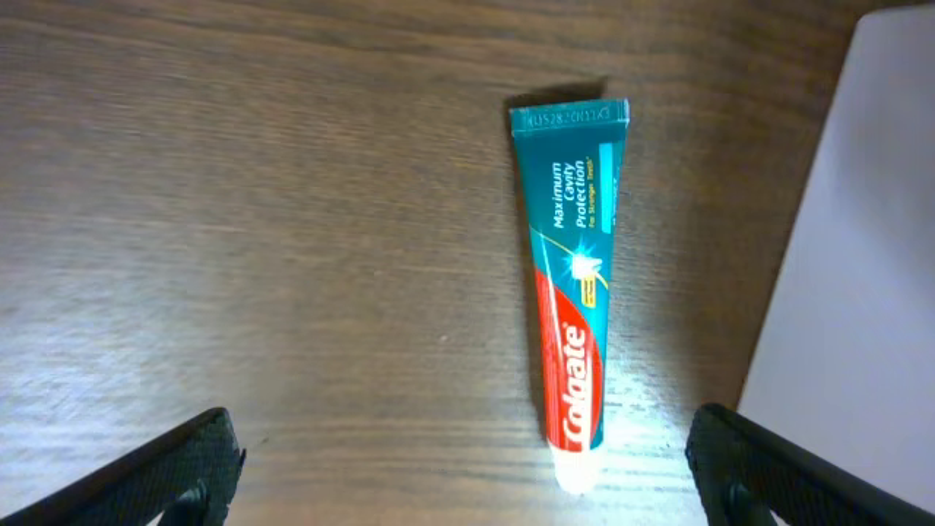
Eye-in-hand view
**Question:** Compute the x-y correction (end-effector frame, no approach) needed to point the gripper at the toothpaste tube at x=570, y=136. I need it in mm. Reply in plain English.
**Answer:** About 31 millimetres right and 44 millimetres up.

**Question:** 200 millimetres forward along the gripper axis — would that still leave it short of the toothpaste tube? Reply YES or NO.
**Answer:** NO.

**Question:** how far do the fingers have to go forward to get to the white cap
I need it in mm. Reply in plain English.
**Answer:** Something like 57 millimetres.

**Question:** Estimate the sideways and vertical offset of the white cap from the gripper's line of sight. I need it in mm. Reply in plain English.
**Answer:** That's 42 millimetres right and 76 millimetres down.

